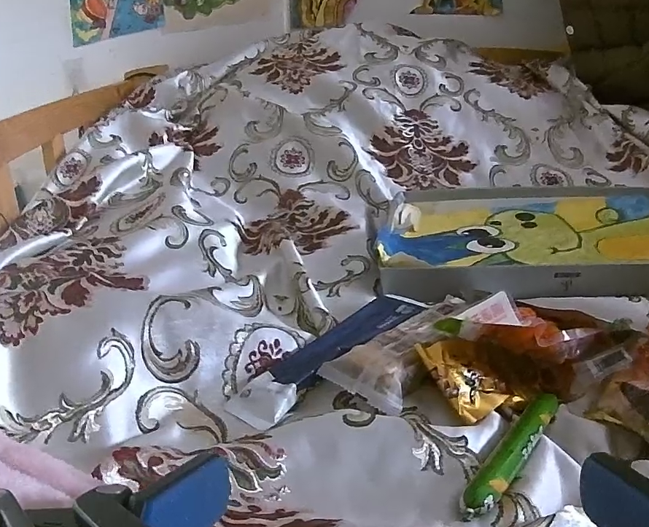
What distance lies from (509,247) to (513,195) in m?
0.131

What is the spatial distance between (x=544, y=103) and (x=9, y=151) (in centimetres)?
83.9

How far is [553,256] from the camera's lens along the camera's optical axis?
1.799 ft

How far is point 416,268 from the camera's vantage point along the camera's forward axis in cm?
47.8

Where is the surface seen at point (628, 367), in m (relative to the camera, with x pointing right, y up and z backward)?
(0.216, -0.071, -0.342)

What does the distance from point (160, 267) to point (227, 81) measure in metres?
0.621

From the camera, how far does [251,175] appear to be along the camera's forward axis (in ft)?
2.512

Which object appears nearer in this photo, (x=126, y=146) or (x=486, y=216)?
(x=486, y=216)

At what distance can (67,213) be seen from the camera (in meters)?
0.593

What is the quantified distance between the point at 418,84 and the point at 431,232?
368mm

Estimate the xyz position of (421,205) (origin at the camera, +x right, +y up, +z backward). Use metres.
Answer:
(0.126, 0.077, -0.707)

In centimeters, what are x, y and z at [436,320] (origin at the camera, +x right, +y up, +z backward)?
(8.2, -4.2, -39.5)

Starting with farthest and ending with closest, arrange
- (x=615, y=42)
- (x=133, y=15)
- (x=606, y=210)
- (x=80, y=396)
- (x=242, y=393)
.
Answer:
1. (x=133, y=15)
2. (x=615, y=42)
3. (x=606, y=210)
4. (x=242, y=393)
5. (x=80, y=396)

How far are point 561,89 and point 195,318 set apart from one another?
0.961 m

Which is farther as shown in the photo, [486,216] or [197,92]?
[197,92]

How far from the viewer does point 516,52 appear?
1250mm

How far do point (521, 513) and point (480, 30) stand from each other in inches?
50.73

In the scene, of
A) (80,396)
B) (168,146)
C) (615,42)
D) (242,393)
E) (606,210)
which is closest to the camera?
(80,396)

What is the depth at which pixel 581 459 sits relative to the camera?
0.292m

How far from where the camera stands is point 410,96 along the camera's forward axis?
0.874m

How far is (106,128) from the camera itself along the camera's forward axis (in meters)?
0.822

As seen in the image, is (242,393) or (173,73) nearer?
(242,393)

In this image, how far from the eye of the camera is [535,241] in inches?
23.19
